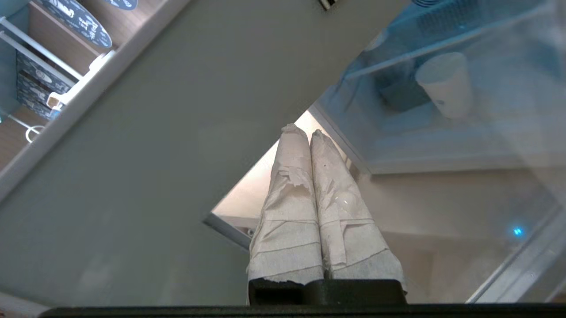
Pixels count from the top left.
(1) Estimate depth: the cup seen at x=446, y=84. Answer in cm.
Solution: 45.5 cm
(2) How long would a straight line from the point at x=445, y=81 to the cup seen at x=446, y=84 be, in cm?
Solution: 0.4 cm
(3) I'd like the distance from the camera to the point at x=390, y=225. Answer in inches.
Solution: 20.4 in
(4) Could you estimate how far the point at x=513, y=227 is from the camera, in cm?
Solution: 39.4 cm
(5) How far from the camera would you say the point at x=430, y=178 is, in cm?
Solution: 52.2 cm
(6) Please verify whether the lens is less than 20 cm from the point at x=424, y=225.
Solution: no
